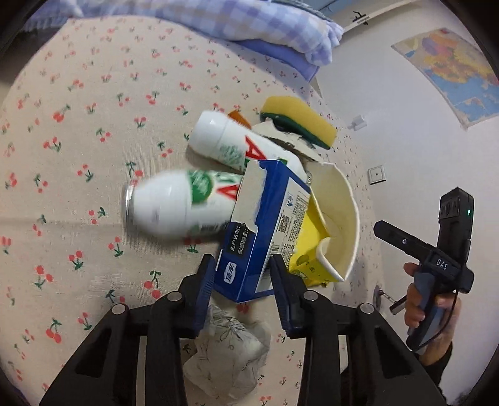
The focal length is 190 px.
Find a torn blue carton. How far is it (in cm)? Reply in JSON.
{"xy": [271, 206], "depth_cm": 10.5}
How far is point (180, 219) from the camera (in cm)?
10.4
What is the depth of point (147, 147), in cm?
12.9
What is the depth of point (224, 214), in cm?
11.6
